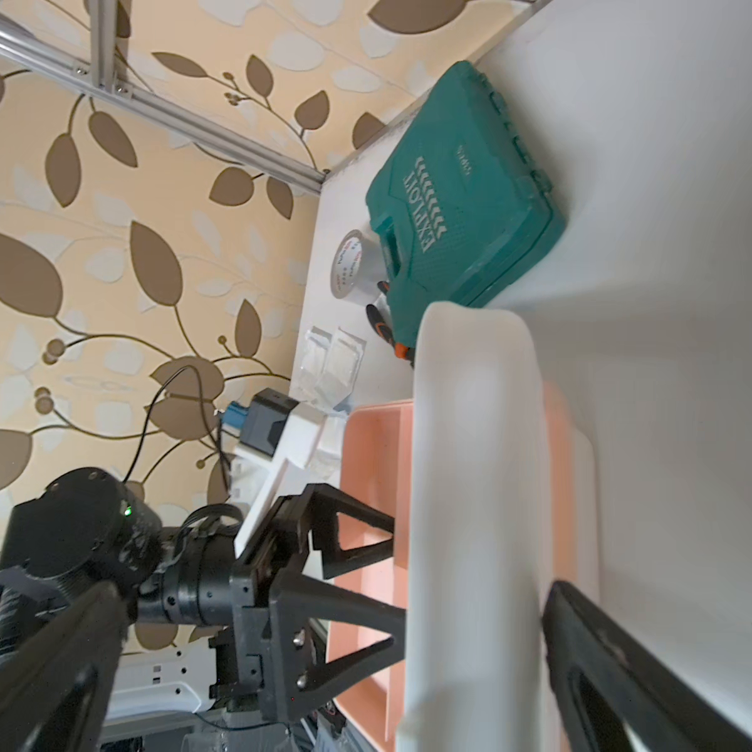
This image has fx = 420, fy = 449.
[request] I need the offset from my fingertips to the green case at x=467, y=220 along my own left/right, up/down and forward/back axes.
[reply] 130 mm right, then 28 mm up, then 346 mm forward
